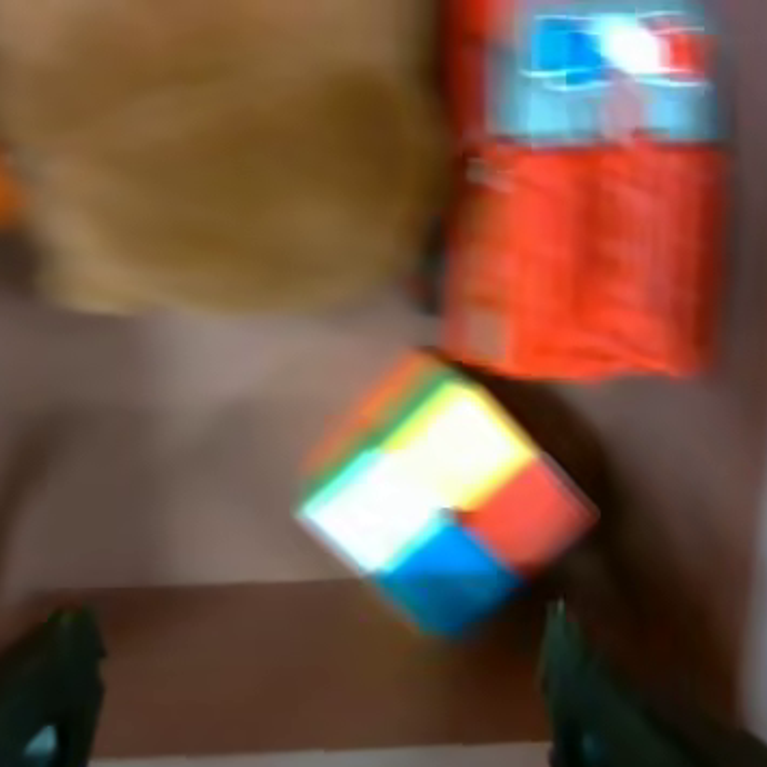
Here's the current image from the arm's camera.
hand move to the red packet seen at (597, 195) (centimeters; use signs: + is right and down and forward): +5, -5, +7
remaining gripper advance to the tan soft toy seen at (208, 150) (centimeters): 7
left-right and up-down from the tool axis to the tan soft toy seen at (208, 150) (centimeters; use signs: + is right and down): -2, -5
